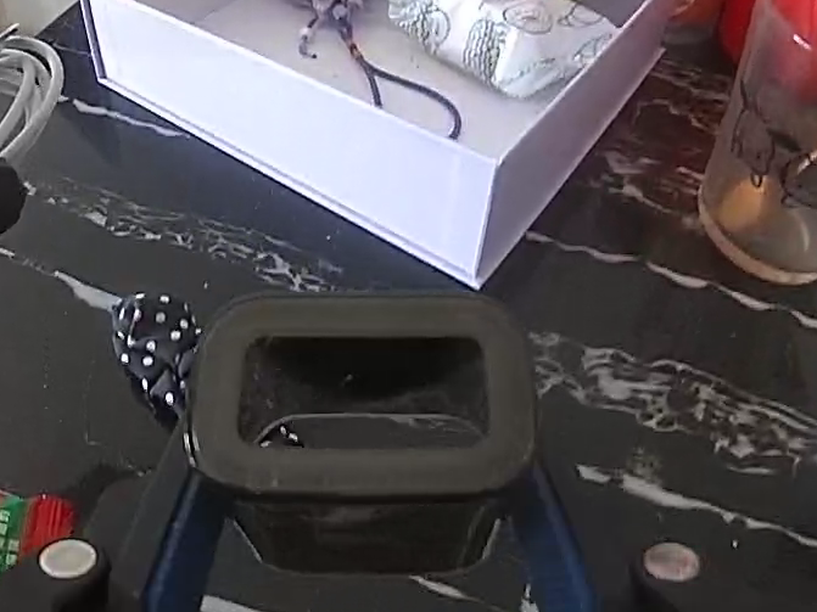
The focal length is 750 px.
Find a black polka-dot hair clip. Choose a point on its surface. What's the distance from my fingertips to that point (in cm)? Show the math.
Where the fingertips would meet: at (370, 423), depth ≈ 12.9 cm
Black polka-dot hair clip: at (157, 335), depth ≈ 23.7 cm
Forward = object depth - fingertip depth = 23.7 - 12.9 = 10.8 cm
Right of the fingertips ≈ -6.9 cm
Down from the fingertips ≈ 0.2 cm
Total distance = √(forward² + right² + down²) = √(10.8² + (-6.9)² + 0.2²) = 12.8 cm
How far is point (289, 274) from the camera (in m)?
0.29
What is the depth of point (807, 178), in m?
0.24
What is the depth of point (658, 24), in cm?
37.3
